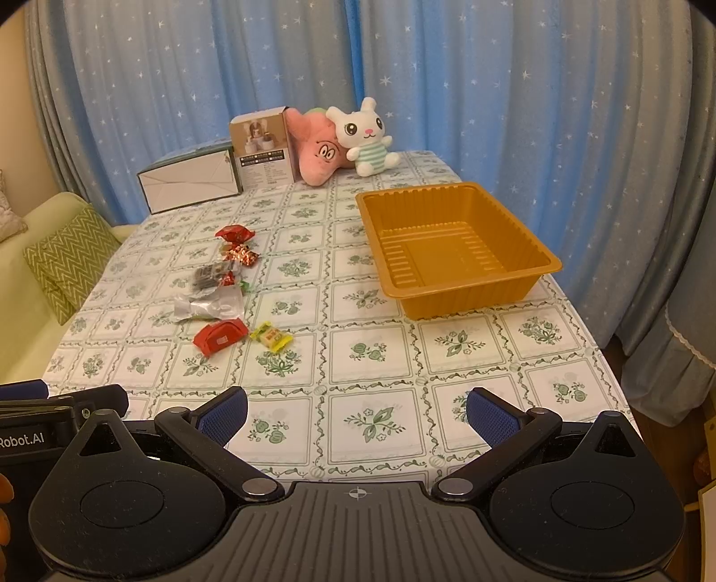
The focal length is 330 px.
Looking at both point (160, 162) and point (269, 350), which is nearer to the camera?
point (269, 350)

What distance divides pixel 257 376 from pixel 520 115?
38.32 inches

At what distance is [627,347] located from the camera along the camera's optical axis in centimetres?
111.4

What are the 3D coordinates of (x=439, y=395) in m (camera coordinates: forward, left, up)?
(0.316, -0.081, -0.084)

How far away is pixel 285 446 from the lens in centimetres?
29.1

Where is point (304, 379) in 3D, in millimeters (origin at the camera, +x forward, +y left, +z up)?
(348, 56, -74)

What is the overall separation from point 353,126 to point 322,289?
450mm

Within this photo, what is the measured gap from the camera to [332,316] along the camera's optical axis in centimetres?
41.5

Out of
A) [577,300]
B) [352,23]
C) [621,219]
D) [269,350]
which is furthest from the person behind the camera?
[577,300]

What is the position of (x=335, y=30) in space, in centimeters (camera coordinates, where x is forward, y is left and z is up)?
(66.6, 5.6, 74.8)

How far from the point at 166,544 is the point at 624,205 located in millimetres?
1300

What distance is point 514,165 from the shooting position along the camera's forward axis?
0.894 m

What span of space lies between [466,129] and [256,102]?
0.676 m

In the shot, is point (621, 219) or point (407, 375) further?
point (621, 219)

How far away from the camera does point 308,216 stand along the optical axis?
2.041ft

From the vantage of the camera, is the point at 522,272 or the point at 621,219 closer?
the point at 522,272

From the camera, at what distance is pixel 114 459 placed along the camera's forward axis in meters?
0.054

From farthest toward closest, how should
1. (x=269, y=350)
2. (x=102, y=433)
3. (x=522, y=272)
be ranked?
(x=269, y=350), (x=522, y=272), (x=102, y=433)

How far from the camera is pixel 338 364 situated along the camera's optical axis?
1.176 feet

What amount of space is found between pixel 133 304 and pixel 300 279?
0.302m

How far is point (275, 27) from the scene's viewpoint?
2.390 feet

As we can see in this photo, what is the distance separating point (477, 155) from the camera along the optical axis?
36.37 inches

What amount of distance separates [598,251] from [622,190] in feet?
0.866
